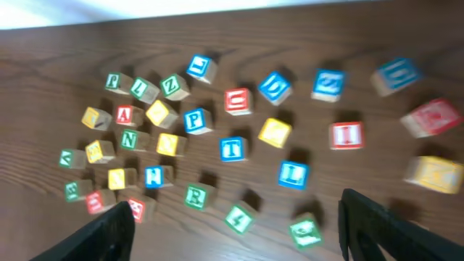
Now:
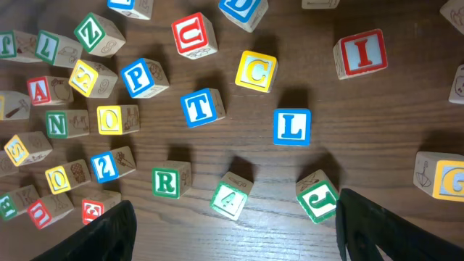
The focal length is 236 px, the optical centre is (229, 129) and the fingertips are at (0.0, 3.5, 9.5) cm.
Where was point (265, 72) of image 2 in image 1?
[281, 134]
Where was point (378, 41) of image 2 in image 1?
[358, 129]
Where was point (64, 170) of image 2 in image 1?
[123, 173]
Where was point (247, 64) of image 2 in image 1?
[270, 126]
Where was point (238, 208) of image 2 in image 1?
[245, 228]
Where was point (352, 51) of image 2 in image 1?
[339, 132]
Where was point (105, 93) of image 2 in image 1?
[166, 125]
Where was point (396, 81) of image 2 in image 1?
[370, 159]
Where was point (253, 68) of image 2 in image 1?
[273, 130]
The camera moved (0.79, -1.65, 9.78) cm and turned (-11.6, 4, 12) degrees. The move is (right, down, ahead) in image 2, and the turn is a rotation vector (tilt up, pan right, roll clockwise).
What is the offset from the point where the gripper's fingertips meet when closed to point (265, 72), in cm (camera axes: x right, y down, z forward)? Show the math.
Same point in image 1: (281, 134)
Lens distortion: small
Corrected for the turn = (281, 134) rotated by (11.6, -4, -12) degrees = (260, 77)
Disparity in x = 260 - 265 = -5 px, too small to triangulate
Depth ≈ 19.7 cm
Right of the camera = (x - centre x) * depth / focal length = (265 - 229) * 19.7 / 236 = 3.0 cm
Down from the camera = (y - centre y) * depth / focal length = (72 - 129) * 19.7 / 236 = -4.8 cm
From the fingertips = (right, down, depth) - fingertips = (3.0, -4.8, 19.7) - (0.0, 3.5, 9.5) = (3.0, -8.3, 10.2) cm
Between the fingers? no
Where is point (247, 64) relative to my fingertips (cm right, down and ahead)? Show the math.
Same point in image 1: (270, 126)
Lens distortion: small
Corrected for the turn = (270, 126) rotated by (11.6, -4, -12) degrees = (248, 71)
Disparity in y = 71 - 64 = 7 px, too small to triangulate
Depth ≈ 19.9 cm
Right of the camera = (x - centre x) * depth / focal length = (247 - 229) * 19.9 / 236 = 1.5 cm
Down from the camera = (y - centre y) * depth / focal length = (64 - 129) * 19.9 / 236 = -5.5 cm
From the fingertips = (right, down, depth) - fingertips = (1.5, -5.5, 19.9) - (0.0, 3.5, 9.5) = (1.5, -9.0, 10.4) cm
Between the fingers? no
